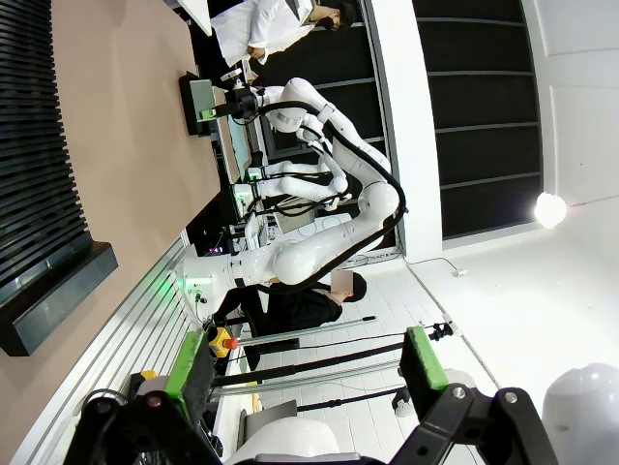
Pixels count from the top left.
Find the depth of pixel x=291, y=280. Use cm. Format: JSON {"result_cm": 99.5}
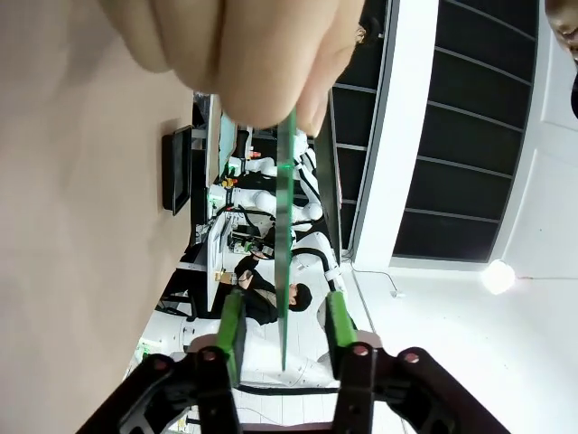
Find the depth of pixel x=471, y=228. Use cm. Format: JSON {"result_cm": 549.0}
